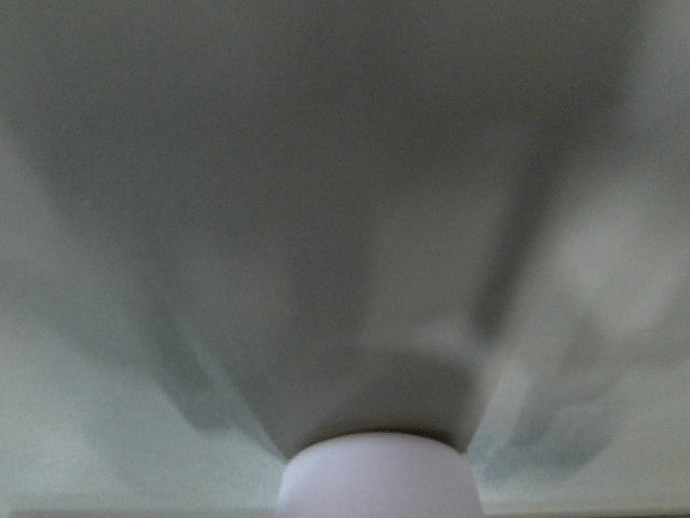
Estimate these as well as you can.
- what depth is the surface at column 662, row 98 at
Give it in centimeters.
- ~6 centimeters.
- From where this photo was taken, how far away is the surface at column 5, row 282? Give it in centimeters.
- ~9 centimeters.
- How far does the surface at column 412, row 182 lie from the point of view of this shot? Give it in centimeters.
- ~7 centimeters.
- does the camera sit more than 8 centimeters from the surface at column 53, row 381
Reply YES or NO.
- YES.
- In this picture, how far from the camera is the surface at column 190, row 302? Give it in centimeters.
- ~9 centimeters.
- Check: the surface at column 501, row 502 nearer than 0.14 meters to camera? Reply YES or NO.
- NO.
